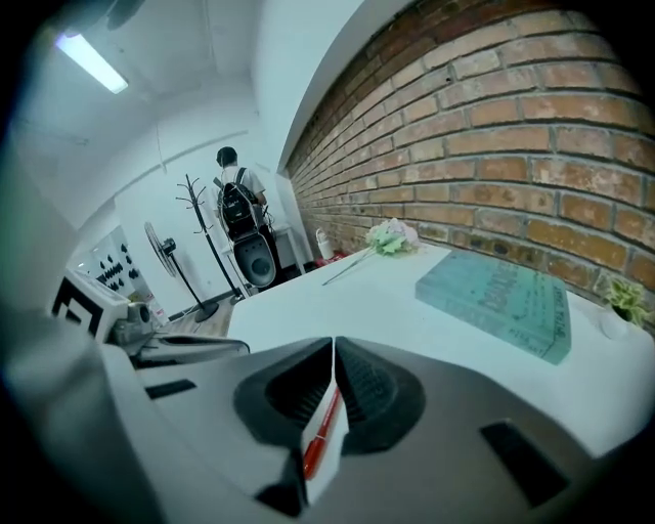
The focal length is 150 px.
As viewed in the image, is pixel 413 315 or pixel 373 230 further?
pixel 373 230

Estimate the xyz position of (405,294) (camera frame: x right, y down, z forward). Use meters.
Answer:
(0.141, 0.064, 0.281)

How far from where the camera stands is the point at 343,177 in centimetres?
75.1

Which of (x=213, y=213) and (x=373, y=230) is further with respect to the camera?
(x=213, y=213)

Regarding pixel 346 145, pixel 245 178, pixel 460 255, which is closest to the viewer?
pixel 460 255

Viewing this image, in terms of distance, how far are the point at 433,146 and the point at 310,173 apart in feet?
3.364

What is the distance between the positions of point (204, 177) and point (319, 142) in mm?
1719

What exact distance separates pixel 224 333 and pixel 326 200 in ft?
5.316

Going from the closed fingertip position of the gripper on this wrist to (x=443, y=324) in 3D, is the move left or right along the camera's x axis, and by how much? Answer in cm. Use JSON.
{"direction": "right", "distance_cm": 17.4}

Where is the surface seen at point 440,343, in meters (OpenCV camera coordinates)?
(0.147, 0.113, 0.171)

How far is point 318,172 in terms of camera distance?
0.990 m

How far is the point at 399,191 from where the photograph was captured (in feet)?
1.560

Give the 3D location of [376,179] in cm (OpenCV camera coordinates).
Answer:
(16.8, -32.0, 55.1)

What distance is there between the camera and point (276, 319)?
30.3 centimetres

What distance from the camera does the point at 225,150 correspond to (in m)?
1.083

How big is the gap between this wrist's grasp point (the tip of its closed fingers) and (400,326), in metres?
0.166

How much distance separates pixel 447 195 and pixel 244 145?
2328 mm

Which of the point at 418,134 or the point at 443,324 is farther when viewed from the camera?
the point at 418,134

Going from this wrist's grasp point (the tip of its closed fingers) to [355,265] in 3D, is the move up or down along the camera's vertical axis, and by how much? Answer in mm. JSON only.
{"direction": "up", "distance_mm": 40}

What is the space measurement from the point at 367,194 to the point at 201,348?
27.54 inches

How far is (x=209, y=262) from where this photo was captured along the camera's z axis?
5.693 ft

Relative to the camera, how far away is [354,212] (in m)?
0.786

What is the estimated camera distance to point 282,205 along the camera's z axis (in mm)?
1940

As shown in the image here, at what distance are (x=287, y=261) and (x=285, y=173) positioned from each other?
1.197 m

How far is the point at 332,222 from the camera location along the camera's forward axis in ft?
3.652

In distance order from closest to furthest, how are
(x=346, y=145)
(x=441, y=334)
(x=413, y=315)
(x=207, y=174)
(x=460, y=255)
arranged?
(x=441, y=334), (x=413, y=315), (x=460, y=255), (x=346, y=145), (x=207, y=174)

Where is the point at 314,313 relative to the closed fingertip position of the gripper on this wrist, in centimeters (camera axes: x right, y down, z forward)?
(-3.0, 5.2, 19.0)
